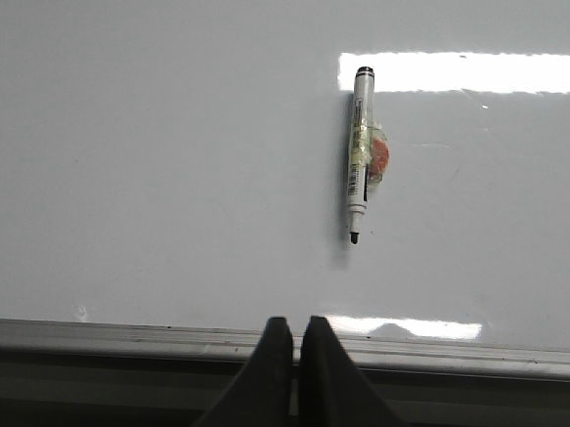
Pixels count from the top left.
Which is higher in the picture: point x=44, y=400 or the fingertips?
the fingertips

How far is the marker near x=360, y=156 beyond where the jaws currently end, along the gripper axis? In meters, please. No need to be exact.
0.24

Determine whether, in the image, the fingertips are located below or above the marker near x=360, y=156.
below

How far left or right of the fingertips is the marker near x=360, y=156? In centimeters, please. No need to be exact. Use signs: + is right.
5

